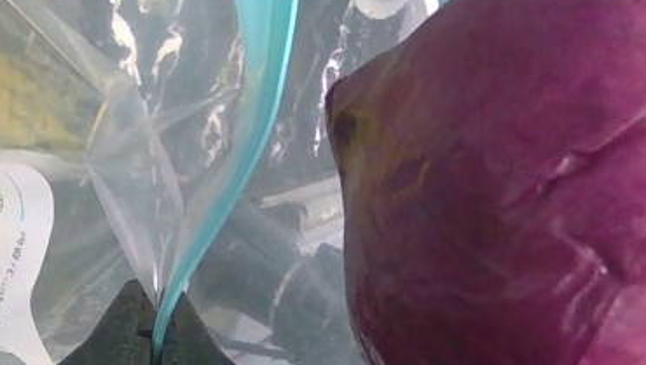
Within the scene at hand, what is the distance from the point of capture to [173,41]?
17.63 inches

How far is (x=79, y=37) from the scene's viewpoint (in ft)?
1.235

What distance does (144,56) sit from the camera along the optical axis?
427mm

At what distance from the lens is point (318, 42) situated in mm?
608

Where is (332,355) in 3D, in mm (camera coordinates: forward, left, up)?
(534, -5, -120)

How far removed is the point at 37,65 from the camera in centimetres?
35.6

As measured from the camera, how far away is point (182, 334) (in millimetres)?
109

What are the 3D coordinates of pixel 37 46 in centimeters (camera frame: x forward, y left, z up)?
(35.2, 13.9, 6.7)

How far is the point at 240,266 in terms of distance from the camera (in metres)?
0.573

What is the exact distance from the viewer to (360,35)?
66.8 centimetres

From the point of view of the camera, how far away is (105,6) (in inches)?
15.21
